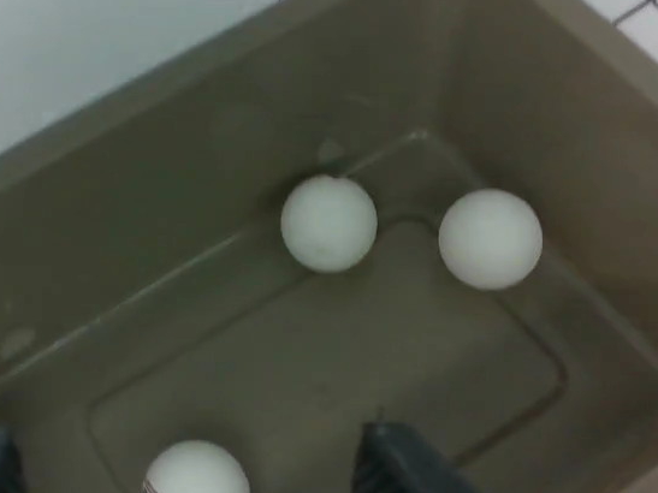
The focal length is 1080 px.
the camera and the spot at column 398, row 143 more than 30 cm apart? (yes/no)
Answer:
yes
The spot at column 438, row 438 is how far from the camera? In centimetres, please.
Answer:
42.3 cm from the camera.
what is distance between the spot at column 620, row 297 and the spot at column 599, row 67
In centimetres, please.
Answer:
Best guess: 9.6 cm.
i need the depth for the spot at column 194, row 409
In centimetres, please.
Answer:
I'd estimate 42.4 cm.
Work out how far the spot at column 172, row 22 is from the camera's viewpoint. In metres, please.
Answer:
The spot at column 172, row 22 sits about 0.404 m away.
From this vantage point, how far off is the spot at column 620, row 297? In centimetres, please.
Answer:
About 45.4 cm from the camera.
